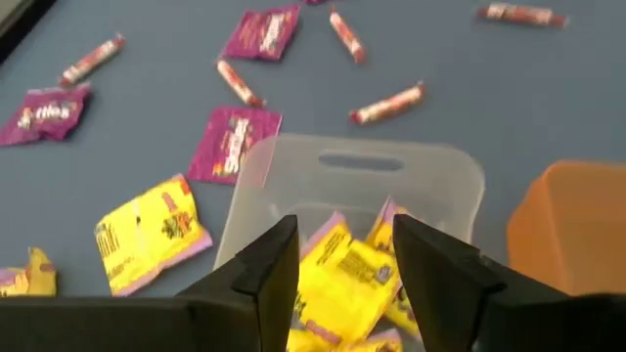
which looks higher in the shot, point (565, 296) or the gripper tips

The gripper tips

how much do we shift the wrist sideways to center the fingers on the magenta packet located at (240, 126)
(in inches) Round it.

Left 3 in

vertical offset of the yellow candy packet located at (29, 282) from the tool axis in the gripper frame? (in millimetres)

Down 90 mm

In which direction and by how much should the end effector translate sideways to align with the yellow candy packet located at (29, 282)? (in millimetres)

Left 214 mm

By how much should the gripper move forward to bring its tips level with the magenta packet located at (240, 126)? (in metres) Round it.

Approx. 0.20 m

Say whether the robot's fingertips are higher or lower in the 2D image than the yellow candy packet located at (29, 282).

Higher

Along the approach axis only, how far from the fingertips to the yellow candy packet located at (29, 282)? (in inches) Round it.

Approx. 3 in

